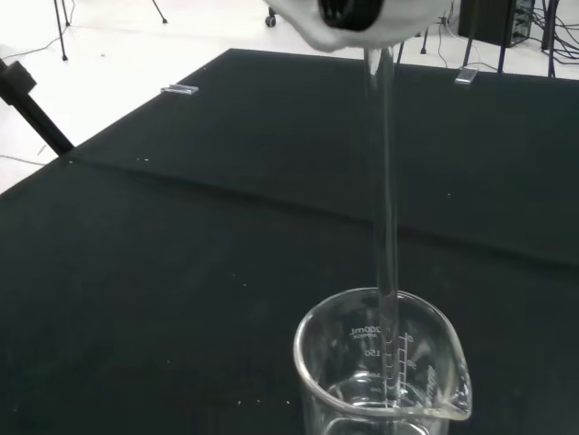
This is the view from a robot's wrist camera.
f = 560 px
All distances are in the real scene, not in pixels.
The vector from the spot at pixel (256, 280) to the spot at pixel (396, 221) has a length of 127 millimetres.
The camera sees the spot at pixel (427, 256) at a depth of 419 millimetres.
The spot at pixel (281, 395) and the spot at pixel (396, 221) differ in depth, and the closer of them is the spot at pixel (281, 395).
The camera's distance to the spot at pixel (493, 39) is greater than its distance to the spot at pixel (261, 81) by 1940 millimetres.
